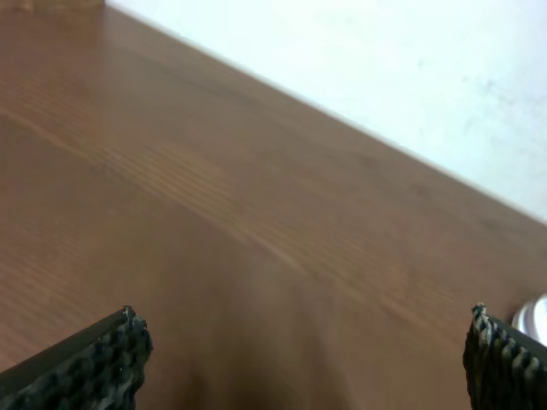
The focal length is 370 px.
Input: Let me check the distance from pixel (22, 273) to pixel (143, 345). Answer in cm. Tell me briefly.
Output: About 20.8 cm, straight-line.
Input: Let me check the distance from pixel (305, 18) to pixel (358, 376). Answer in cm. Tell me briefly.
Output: About 50.5 cm, straight-line.
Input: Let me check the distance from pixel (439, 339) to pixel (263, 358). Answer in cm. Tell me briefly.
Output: About 16.5 cm, straight-line.
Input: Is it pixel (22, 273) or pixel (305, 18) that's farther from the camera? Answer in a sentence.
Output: My answer is pixel (305, 18).
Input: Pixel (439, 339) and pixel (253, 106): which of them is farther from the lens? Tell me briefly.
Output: Pixel (253, 106), by depth.
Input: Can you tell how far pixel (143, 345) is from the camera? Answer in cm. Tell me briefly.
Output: 9.9 cm.
